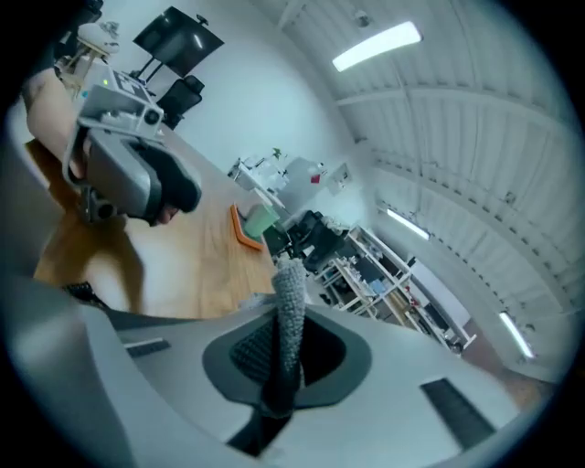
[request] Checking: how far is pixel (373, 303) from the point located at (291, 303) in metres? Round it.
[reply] 3.4
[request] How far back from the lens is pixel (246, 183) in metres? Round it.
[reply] 1.5
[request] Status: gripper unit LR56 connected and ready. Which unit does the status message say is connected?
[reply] The status message says unit LR56 is connected.
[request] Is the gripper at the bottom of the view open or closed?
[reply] I can't tell for sure
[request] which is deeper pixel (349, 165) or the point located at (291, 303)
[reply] pixel (349, 165)
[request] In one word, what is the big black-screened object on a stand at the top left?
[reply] Monitor
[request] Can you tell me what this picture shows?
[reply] A fisheye view from a gripper over a wooden table in a bright workshop-like room, with a hand holding another grey device on the left and chairs, shelves and ceiling lights in the background.
